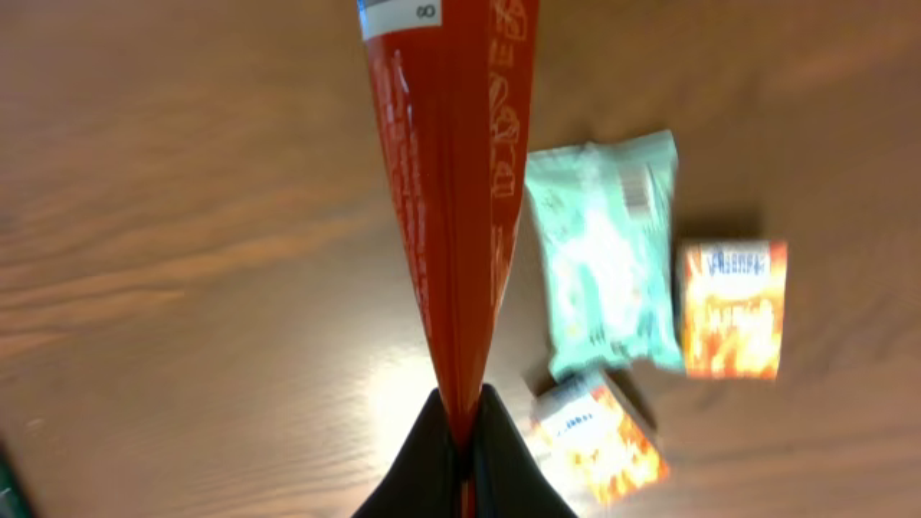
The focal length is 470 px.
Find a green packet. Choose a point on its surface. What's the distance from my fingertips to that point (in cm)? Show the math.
Where the fingertips would meet: pixel (455, 428), depth ≈ 9.5 cm
Green packet: pixel (599, 186), depth ≈ 26.1 cm
Ahead = object depth − fingertip depth = 26.1 − 9.5 = 16.6 cm
Right of the fingertips ≈ 8.0 cm
Down from the fingertips ≈ -7.4 cm
Straight-line distance = √(ahead² + right² + down²) = √(16.6² + 8.0² + (-7.4)²) = 19.9 cm
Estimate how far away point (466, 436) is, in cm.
7.6
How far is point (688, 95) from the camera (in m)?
0.265
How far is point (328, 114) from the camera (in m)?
0.280
